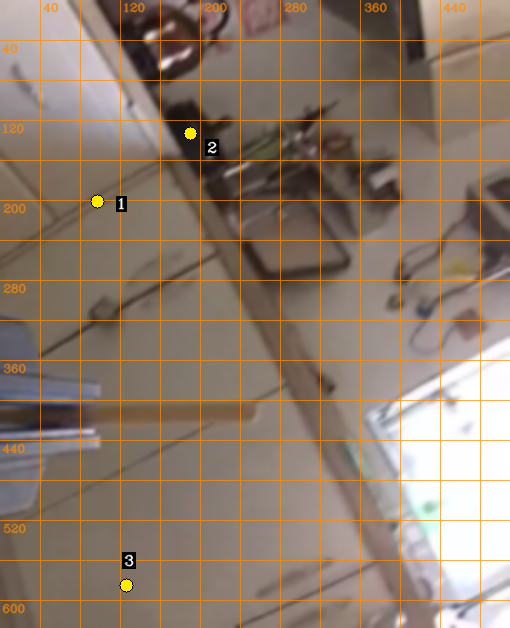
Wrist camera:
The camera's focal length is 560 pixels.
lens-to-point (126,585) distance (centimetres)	96.3
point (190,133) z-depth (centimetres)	162.6
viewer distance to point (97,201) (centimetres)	149.3
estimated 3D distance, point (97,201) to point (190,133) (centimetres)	35.8
